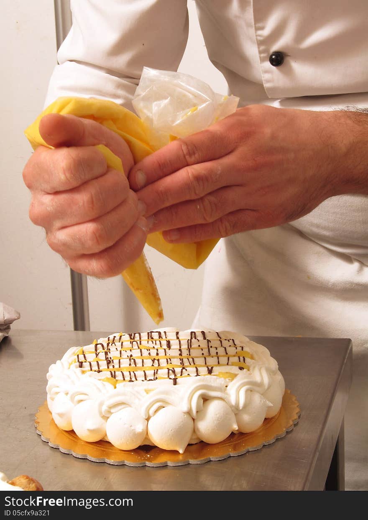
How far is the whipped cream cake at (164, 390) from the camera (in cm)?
99.3
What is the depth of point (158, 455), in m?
0.969
